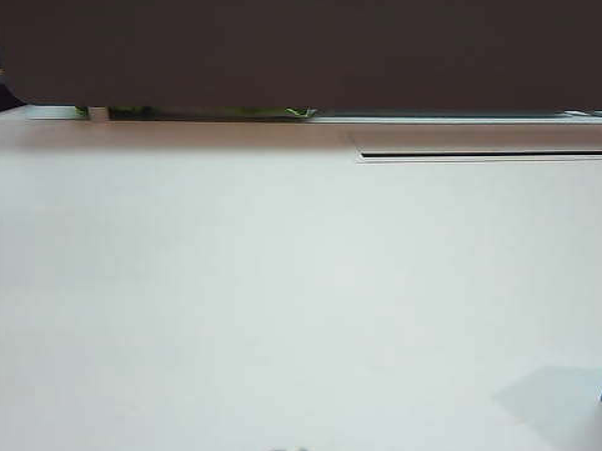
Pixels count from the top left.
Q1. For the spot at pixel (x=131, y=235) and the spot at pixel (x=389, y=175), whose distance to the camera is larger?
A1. the spot at pixel (x=389, y=175)

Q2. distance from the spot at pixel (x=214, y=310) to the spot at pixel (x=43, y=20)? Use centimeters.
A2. 46.3 centimetres

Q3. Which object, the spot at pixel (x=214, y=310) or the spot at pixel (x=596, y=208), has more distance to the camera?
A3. the spot at pixel (x=596, y=208)

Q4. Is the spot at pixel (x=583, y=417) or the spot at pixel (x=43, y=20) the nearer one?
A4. the spot at pixel (x=583, y=417)

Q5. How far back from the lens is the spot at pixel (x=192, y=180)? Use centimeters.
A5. 59.6 centimetres

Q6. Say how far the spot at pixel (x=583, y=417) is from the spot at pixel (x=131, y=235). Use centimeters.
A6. 36.4 centimetres

